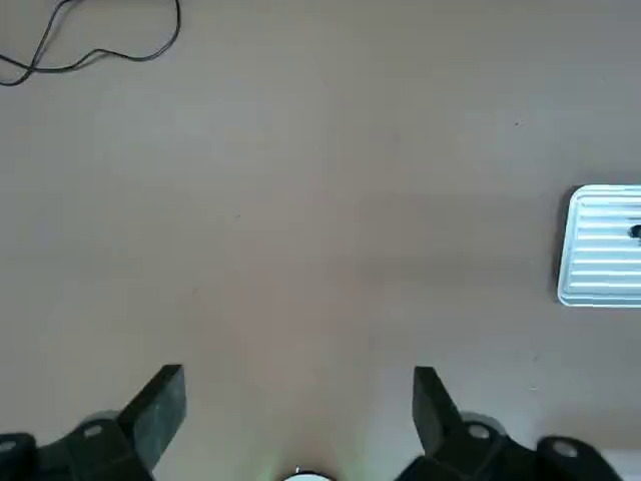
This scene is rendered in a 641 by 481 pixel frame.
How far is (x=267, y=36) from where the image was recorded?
1.855ft

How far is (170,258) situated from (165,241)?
0.029m

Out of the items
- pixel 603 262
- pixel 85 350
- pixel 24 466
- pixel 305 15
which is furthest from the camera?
pixel 85 350

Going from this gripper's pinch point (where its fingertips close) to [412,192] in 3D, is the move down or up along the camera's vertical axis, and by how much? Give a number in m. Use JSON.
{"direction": "up", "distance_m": 0.134}

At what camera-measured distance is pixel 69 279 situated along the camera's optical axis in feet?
2.131

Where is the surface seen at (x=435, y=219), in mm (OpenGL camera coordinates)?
(180, 42, -621)

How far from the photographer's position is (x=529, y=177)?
0.604 metres

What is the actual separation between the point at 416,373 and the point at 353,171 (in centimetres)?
50.0

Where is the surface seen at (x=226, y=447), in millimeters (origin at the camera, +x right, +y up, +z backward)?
(-177, -374, -717)

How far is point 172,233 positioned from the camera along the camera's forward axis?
631 millimetres

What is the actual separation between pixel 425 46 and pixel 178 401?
0.588m

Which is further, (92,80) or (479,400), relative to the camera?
(479,400)

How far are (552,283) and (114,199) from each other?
728 mm

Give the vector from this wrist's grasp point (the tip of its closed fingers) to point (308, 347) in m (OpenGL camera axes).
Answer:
(-0.015, -0.124, -0.515)

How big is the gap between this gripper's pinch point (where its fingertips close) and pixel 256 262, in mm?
494

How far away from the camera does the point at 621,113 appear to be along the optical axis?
1.908 ft

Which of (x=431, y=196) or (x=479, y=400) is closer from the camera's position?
(x=431, y=196)

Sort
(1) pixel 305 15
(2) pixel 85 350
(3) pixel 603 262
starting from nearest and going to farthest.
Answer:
(1) pixel 305 15, (3) pixel 603 262, (2) pixel 85 350

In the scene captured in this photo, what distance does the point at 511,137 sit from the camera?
23.28 inches

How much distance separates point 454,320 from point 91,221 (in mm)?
622

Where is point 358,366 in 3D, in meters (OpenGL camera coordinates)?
(0.063, -0.210, -0.678)

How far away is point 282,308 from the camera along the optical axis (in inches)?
25.84

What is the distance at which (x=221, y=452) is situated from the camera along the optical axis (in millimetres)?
720

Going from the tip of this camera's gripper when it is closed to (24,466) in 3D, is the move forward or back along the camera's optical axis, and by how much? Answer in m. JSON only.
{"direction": "back", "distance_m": 0.066}

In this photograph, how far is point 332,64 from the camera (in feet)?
1.878

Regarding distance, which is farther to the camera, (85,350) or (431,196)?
(85,350)

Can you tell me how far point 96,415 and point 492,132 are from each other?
32.95 inches
